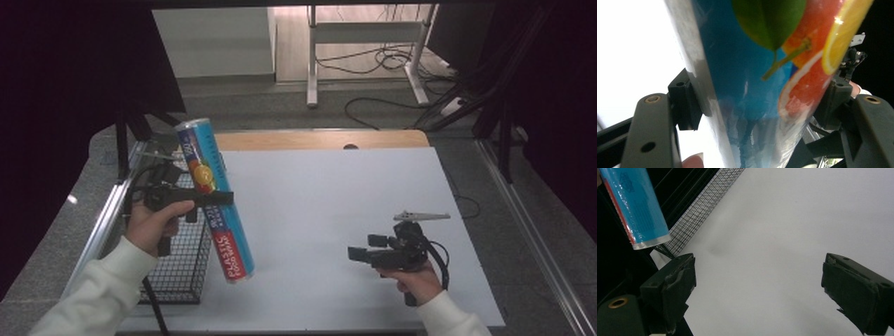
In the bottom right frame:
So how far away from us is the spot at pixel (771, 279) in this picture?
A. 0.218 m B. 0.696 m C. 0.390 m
A
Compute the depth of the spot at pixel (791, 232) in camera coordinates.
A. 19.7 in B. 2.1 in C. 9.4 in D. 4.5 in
C
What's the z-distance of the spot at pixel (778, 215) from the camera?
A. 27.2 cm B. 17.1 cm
A
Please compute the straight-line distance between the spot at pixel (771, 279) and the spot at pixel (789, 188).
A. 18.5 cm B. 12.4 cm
A
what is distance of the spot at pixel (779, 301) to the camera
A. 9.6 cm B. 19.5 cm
B
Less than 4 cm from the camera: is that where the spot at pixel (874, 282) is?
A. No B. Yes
A
